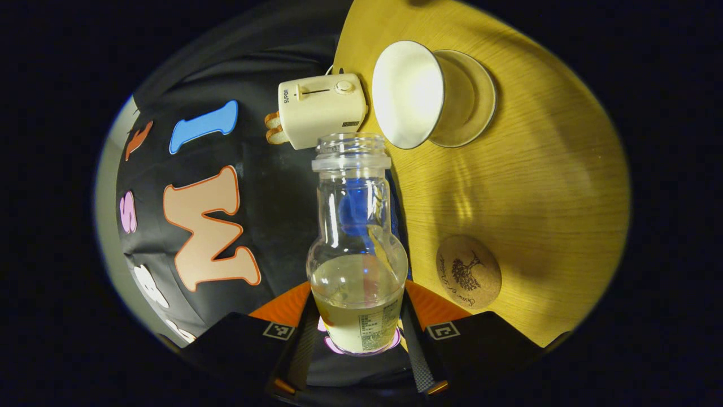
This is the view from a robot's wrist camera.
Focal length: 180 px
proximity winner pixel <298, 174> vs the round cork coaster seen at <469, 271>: The round cork coaster seen at <469, 271>.
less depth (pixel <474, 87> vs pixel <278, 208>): Pixel <474, 87>.
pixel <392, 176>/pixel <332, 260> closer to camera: Pixel <332, 260>.
